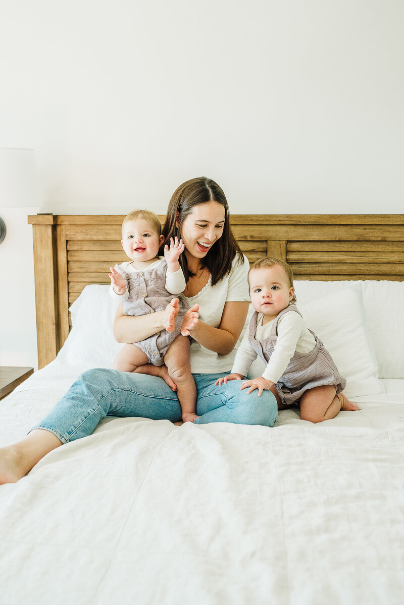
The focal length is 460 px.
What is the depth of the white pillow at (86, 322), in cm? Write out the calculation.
Opposite edges: (89, 285), (89, 368)
Real size ≈ 34.8 cm
Size in pixels = 368 − 285 = 83 px
Depth = focal length × real size / size in pixels = 460 × 34.8 / 83 = 192.9 cm
